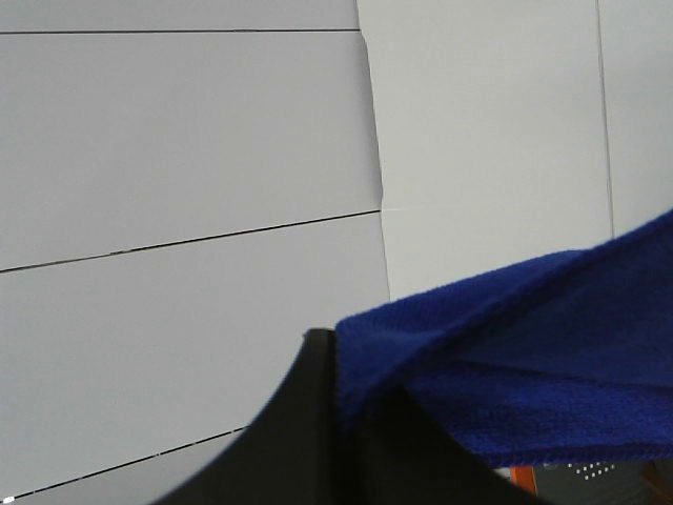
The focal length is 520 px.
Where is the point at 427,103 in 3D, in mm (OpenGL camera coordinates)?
(170, 231, -953)

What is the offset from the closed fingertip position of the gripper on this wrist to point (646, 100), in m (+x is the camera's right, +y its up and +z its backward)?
(0.344, 0.174, -0.457)

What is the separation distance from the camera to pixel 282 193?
107.3 centimetres

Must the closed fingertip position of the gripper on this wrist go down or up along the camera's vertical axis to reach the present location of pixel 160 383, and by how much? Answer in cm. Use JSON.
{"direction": "down", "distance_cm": 25.4}

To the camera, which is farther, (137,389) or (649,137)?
(137,389)

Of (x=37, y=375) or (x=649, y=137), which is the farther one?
(x=37, y=375)

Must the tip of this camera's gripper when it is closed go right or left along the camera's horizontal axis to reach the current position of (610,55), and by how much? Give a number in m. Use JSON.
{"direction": "right", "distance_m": 0.321}

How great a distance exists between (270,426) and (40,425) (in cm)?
100.3

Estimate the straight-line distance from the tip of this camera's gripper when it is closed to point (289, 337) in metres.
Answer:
0.974

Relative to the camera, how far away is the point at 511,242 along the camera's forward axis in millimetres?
809

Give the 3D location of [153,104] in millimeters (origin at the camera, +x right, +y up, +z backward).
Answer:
(-337, 232, -969)

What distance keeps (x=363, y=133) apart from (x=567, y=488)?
30.33 inches

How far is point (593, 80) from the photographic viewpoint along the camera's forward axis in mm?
634

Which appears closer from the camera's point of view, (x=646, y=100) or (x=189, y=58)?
(x=646, y=100)

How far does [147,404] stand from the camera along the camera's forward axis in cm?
96.3

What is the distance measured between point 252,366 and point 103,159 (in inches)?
19.06

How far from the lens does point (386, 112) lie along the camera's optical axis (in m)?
1.089

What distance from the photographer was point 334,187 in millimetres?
1114

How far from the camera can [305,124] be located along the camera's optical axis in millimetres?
1090

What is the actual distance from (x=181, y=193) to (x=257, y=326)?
0.302 meters

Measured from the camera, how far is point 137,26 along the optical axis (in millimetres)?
947

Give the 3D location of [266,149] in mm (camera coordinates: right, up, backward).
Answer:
(-139, 163, -1060)

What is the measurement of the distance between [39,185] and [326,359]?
94.4 centimetres

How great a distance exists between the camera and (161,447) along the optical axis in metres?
0.977

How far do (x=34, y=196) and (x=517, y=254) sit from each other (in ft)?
2.635
